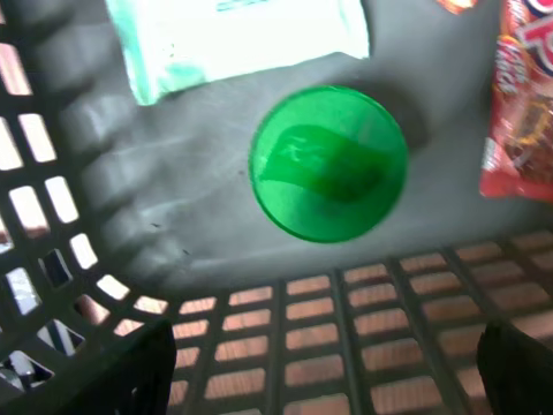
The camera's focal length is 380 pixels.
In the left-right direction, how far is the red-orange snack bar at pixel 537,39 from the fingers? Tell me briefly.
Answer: 12.2 cm right, approximately.
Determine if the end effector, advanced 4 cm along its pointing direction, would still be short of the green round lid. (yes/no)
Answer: Yes
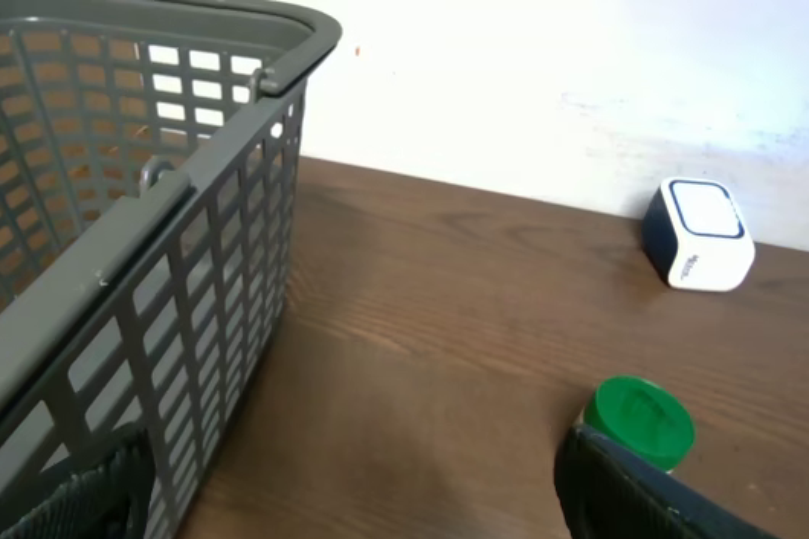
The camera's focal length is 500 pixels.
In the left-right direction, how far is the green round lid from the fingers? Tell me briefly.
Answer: 19.9 cm right, approximately.
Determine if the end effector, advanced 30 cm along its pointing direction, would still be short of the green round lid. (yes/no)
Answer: No
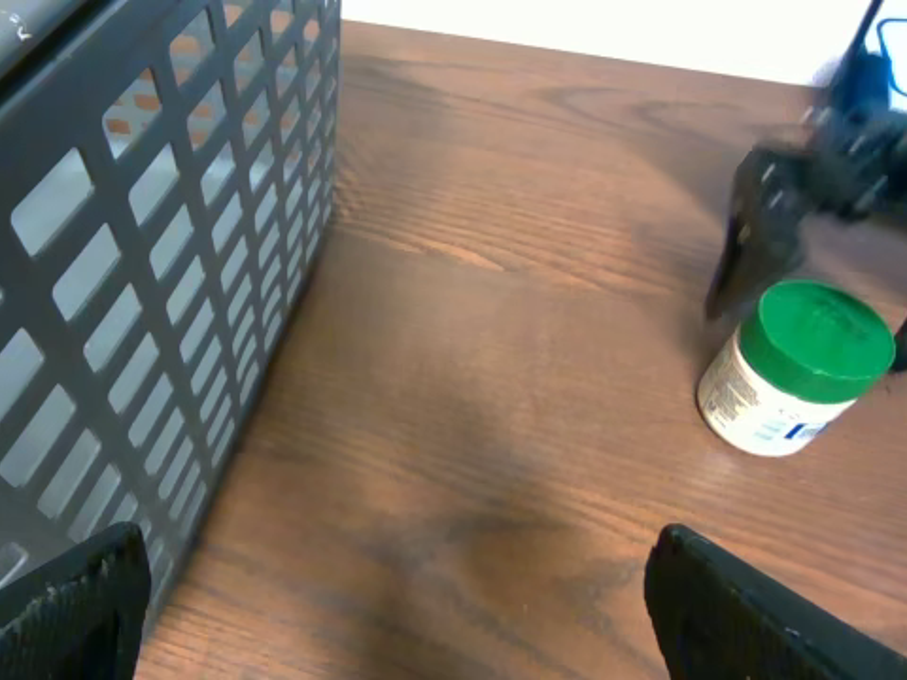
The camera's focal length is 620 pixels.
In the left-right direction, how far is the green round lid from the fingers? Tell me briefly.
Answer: 21.4 cm right, approximately.
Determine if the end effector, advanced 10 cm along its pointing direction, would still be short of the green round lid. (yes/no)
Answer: Yes
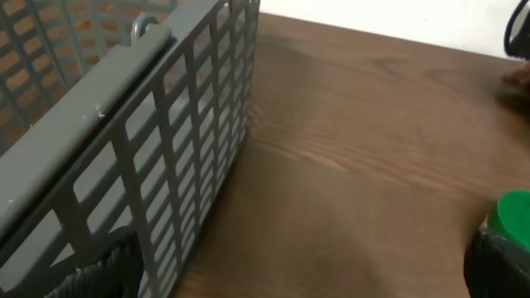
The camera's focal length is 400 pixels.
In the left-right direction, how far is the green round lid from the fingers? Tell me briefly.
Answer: 19.9 cm right, approximately.
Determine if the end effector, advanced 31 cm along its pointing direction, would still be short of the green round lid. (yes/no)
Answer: No
